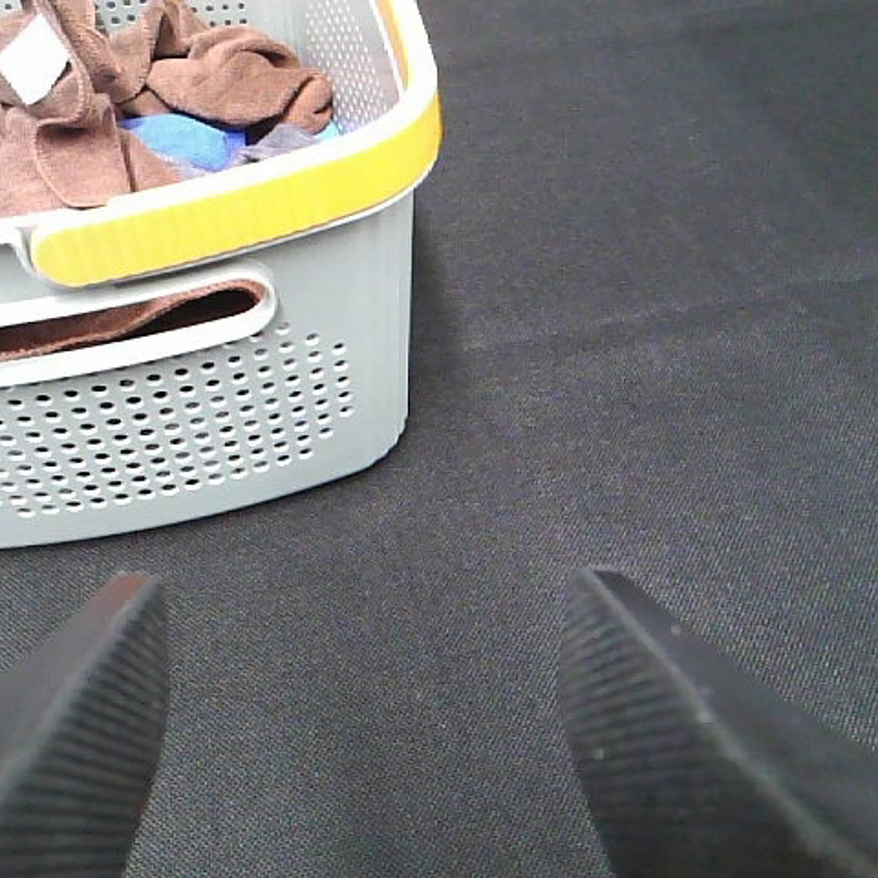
Prompt: Given the gripper's current pointing direction, how far ahead of the fingertips is the grey basket seen at (145,441)? Answer in millimeters. No need to be exact. Answer in JSON.
Response: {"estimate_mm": 234}

Prompt: Given the gripper's current pointing direction, how far ahead of the fingertips is the towel seen at (53,136)? Answer in millimeters. No need to be exact. Answer in JSON.
Response: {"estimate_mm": 345}

Prompt: Which way should I jog the tool to line it up with the towel seen at (53,136), left or right? Answer in JSON.
Response: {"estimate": "left"}

Prompt: Left or right: where is the grey basket seen at (145,441) relative to the jaws? Answer in JSON.
Response: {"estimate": "left"}

Prompt: Find the gripper-frame vertical offset from the pointing axis to the towel seen at (53,136). Answer in millimeters. No need to be exact. Answer in JSON. Count up as positive.
Response: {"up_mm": 36}

